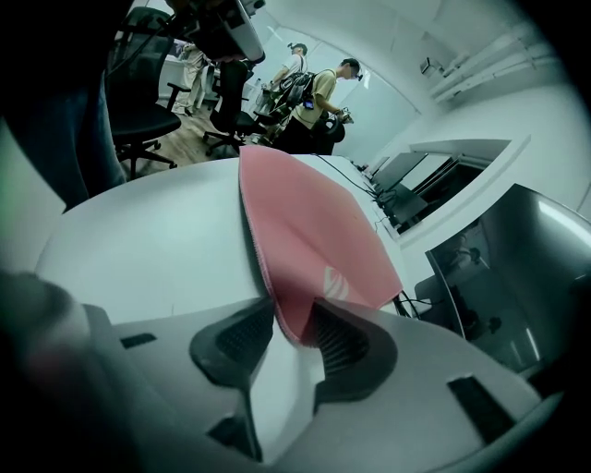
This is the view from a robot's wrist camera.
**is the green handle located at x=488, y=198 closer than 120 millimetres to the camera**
I can't spot any green handle.

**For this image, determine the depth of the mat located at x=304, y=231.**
about 195 millimetres

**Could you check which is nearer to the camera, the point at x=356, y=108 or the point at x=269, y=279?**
the point at x=269, y=279

